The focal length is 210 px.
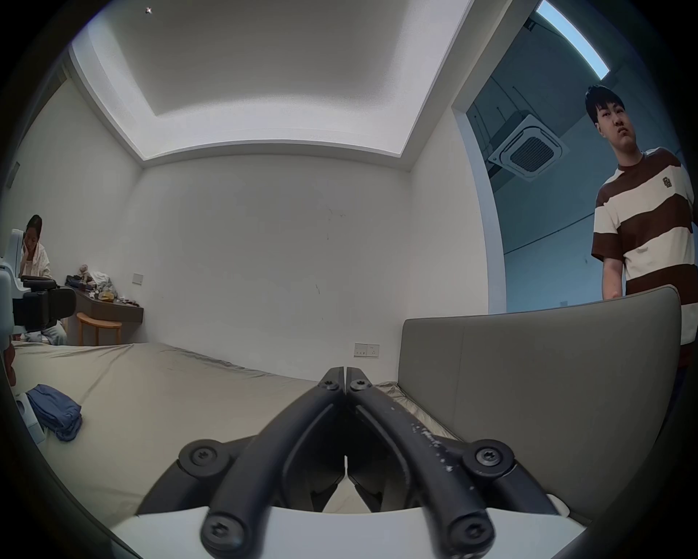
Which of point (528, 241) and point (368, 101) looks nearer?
point (368, 101)

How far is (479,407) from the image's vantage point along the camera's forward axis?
515 millimetres

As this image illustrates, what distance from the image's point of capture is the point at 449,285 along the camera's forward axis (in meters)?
0.995

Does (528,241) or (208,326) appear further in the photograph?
(528,241)

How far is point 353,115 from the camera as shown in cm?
143.2

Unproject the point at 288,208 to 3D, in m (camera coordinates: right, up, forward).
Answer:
(-0.494, 0.578, 1.558)

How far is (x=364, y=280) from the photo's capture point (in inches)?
59.49

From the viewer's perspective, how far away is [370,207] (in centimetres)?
163.6

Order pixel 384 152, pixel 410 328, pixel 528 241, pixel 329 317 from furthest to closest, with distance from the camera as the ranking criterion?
pixel 528 241
pixel 384 152
pixel 329 317
pixel 410 328

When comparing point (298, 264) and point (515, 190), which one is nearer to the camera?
point (298, 264)

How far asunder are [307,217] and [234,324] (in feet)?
3.211

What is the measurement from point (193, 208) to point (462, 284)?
215.4cm

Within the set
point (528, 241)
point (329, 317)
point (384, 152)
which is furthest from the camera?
point (528, 241)

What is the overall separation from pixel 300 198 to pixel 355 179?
1.665 ft

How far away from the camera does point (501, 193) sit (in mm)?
5029

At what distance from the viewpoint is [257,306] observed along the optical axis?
138.6 centimetres

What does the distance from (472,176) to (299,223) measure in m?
1.233

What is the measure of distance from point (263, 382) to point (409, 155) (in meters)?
2.071

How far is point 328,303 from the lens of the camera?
4.754 ft

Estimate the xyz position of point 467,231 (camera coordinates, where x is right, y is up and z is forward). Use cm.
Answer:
(56.0, 22.9, 86.0)

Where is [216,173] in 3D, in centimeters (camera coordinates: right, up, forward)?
(-128.2, 103.4, 155.8)

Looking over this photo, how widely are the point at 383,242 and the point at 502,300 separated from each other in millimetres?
1031

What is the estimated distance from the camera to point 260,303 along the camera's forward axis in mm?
1393
